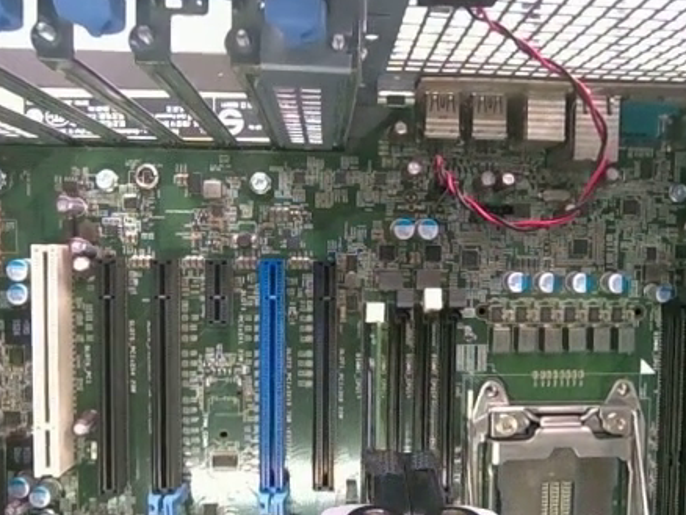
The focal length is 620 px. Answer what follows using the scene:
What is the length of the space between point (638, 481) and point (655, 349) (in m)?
0.06

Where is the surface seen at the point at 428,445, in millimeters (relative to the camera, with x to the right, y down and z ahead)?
(35, 76, 245)

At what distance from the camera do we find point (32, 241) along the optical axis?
0.798 feet

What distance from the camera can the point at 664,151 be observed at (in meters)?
0.25

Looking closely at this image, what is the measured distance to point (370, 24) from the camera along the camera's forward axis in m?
0.16

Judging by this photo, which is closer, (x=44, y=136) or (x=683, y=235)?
(x=44, y=136)

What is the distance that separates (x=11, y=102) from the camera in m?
0.18

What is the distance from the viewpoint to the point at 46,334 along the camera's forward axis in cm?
23.1

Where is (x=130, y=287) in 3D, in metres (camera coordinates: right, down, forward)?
(-0.082, 0.012, 0.245)

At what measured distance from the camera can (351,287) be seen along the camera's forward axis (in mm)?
246

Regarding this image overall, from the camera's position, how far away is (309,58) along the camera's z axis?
0.448 feet

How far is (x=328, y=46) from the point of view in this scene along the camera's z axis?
136 mm

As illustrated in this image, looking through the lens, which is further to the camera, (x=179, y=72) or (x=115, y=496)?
(x=115, y=496)

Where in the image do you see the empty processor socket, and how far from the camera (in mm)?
(558, 467), 246 mm

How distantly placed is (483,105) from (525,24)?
7.0cm

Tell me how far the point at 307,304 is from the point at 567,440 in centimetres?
11.8

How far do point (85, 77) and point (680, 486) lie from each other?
0.27 m
